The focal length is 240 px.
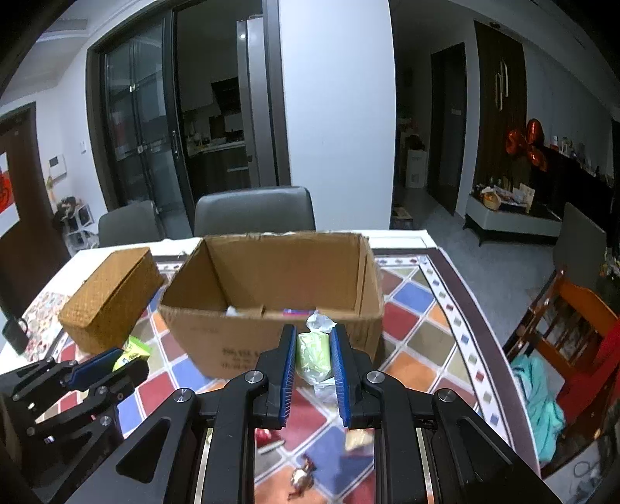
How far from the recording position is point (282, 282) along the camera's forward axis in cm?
36.2

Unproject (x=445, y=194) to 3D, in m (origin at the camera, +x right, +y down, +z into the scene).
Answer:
(1.682, -0.924, 2.638)

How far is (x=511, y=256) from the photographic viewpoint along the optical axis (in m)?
1.717

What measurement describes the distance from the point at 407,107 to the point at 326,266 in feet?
12.876

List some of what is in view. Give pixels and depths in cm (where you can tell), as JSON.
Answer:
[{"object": "twist-wrapped candy", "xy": [300, 475]}, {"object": "red packet", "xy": [269, 438], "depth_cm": 22.0}]

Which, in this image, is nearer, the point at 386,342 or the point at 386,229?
the point at 386,342

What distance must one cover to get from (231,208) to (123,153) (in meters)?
1.493

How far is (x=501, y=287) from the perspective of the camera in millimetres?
1412

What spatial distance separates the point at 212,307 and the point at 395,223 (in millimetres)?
1667

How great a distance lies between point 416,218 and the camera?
2383mm

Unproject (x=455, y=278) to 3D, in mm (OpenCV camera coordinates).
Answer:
(302, 25, 445)

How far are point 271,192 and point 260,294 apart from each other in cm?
38.0

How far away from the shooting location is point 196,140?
307.4 centimetres

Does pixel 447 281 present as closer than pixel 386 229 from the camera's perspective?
Yes

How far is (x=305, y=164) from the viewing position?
1238mm

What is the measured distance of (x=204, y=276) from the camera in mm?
324

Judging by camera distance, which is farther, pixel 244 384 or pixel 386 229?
pixel 386 229

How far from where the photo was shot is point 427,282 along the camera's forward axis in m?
0.449
